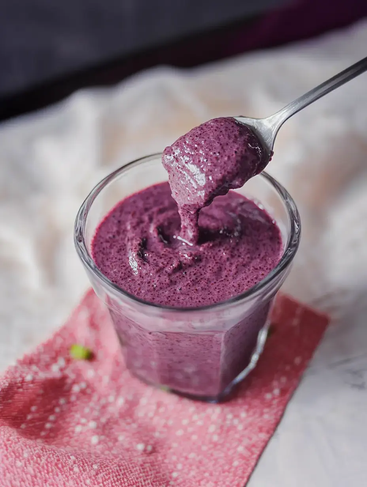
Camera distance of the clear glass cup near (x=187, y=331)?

307 mm

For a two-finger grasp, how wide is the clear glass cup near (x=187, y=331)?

95 mm

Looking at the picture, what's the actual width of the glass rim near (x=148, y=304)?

82 mm

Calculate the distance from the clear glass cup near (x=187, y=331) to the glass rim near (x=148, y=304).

20 mm

